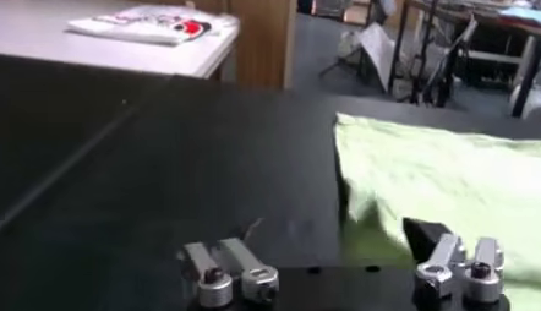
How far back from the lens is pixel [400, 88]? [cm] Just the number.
320
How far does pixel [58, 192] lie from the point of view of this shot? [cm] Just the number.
32
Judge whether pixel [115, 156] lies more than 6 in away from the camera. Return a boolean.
True
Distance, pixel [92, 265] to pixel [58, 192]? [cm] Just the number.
9
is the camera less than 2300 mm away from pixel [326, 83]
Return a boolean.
False
